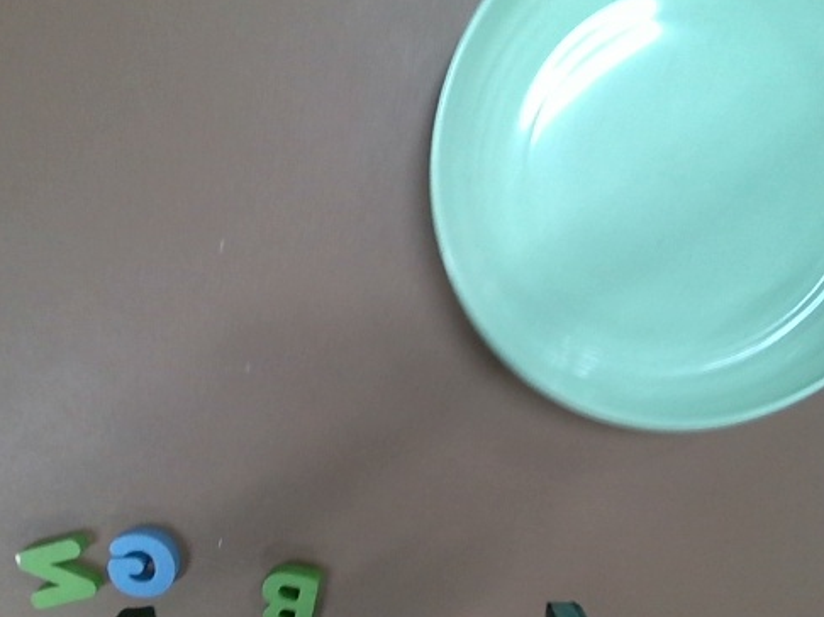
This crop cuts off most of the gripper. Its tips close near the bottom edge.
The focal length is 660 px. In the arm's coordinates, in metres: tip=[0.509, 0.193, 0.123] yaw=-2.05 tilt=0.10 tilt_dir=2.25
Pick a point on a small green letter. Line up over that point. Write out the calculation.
Small green letter: pixel (292, 587)
Where the gripper would land: (379, 452)
Gap right in the image ≈ -0.042 m
Gap up in the image ≈ -0.067 m
Image right, in the arm's axes = (cos(yaw), sin(yaw)) = (cos(-2.05), sin(-2.05)) = (-0.461, -0.887)
Image up, in the arm's axes = (-sin(yaw), cos(yaw)) = (0.887, -0.461)
Move = gap right × image right + gap up × image up = -0.042 × (-0.461, -0.887) + (-0.067) × (0.887, -0.461) = (-0.040, 0.068) m
Goal = tip + move = (0.509, 0.193) + (-0.040, 0.068) = (0.469, 0.261) m
Length of the move = √((-0.040)² + 0.068²) = 0.079 m
Lined up already (within 0.02 m)? 0.079 ≥ 0.02, so no
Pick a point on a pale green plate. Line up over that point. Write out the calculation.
Pale green plate: pixel (684, 166)
Where the gripper would land: (379, 452)
Gap right in the image ≈ 0.124 m
Gap up in the image ≈ 0.119 m
Image right, in the arm's axes = (cos(yaw), sin(yaw)) = (cos(-2.05), sin(-2.05)) = (-0.461, -0.887)
Image up, in the arm's axes = (-sin(yaw), cos(yaw)) = (0.887, -0.461)
Move = gap right × image right + gap up × image up = 0.124 × (-0.461, -0.887) + 0.119 × (0.887, -0.461) = (0.048, -0.165) m
Goal = tip + move = (0.509, 0.193) + (0.048, -0.165) = (0.557, 0.028) m
Length of the move = √(0.048² + (-0.165)²) = 0.172 m
Lined up already (within 0.02 m)? 0.172 ≥ 0.02, so no
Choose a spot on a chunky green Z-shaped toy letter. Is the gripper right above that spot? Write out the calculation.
Chunky green Z-shaped toy letter: pixel (50, 560)
Where the gripper would land: (379, 452)
Gap right in the image ≈ -0.150 m
Gap up in the image ≈ -0.049 m
Image right, in the arm's axes = (cos(yaw), sin(yaw)) = (cos(-2.05), sin(-2.05)) = (-0.461, -0.887)
Image up, in the arm's axes = (-sin(yaw), cos(yaw)) = (0.887, -0.461)
Move = gap right × image right + gap up × image up = -0.150 × (-0.461, -0.887) + (-0.049) × (0.887, -0.461) = (0.026, 0.156) m
Goal = tip + move = (0.509, 0.193) + (0.026, 0.156) = (0.535, 0.349) m
Length of the move = √(0.026² + 0.156²) = 0.158 m
Lined up (within 0.02 m)? 0.158 ≥ 0.02, so no
